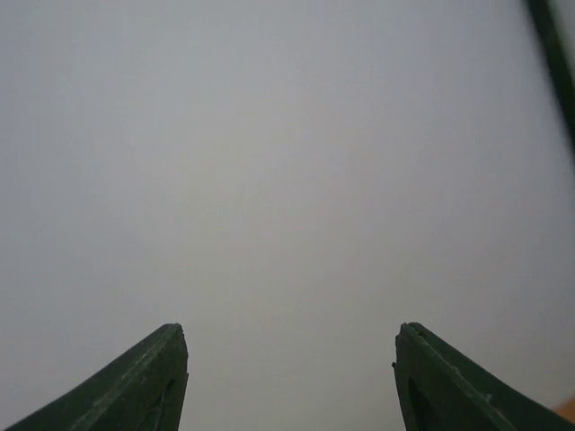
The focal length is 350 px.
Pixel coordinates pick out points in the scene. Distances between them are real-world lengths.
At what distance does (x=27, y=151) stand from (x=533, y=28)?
0.878 meters

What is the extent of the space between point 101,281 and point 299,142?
35.9 cm

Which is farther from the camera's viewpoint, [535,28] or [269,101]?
[535,28]

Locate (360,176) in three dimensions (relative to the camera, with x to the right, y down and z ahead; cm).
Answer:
(12.5, -6.6, 57.9)

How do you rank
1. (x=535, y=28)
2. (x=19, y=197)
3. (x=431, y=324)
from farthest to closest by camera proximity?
(x=535, y=28) > (x=431, y=324) > (x=19, y=197)

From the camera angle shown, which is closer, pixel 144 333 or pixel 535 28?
pixel 144 333

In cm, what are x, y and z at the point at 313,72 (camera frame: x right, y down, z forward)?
(4.6, -23.2, 56.4)

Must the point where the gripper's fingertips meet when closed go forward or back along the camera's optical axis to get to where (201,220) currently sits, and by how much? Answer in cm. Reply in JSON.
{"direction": "forward", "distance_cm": 43.3}

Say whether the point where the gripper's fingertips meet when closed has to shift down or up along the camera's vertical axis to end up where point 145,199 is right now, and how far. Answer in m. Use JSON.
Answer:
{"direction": "up", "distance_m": 0.059}

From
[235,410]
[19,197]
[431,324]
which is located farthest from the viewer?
[431,324]

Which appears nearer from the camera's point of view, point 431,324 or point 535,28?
point 431,324

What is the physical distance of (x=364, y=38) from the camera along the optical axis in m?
0.581

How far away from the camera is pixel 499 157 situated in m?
0.633

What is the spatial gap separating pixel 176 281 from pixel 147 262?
0.050m

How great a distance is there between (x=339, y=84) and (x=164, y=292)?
0.424m

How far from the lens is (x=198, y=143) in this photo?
527 millimetres

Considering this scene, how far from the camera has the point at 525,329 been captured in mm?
639

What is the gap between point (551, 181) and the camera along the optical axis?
65.7 centimetres

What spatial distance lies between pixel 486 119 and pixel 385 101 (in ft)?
0.653

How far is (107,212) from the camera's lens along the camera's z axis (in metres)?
0.501

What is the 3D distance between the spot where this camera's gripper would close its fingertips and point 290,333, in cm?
48.0

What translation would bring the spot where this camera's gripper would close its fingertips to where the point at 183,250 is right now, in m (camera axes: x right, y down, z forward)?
(-0.151, 0.015, 0.427)

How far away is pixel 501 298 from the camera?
0.630 metres

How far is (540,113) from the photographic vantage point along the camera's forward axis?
0.654 meters

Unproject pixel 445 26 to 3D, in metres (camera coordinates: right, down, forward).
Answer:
(0.283, -0.335, 0.612)

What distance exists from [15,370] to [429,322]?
62.9cm

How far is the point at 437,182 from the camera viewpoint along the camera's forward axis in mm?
607
